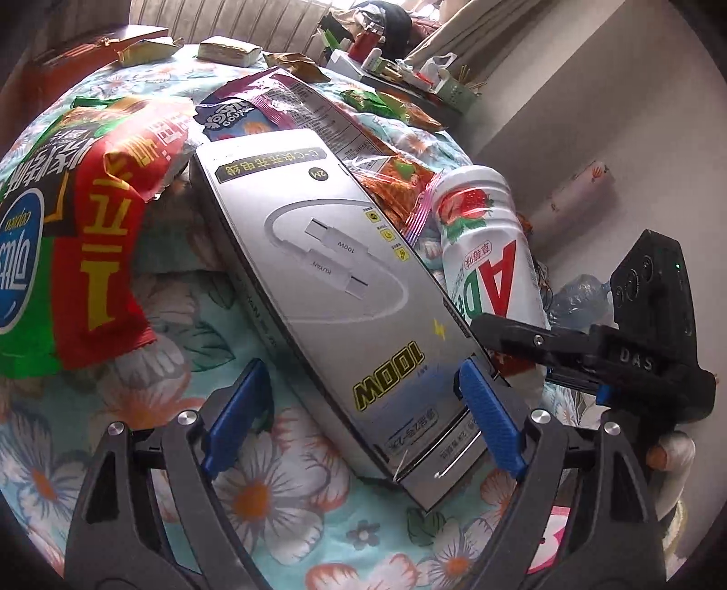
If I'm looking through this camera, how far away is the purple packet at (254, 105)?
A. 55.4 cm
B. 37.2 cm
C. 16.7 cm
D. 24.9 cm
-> C.
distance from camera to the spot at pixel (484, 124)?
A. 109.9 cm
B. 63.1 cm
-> A.
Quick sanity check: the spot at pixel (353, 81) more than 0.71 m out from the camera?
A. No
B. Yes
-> A.
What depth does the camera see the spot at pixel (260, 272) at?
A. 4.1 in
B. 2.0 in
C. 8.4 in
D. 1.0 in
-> A.
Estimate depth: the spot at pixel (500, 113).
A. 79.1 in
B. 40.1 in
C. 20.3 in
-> B.
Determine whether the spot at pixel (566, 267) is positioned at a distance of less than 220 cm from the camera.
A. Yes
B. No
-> A.
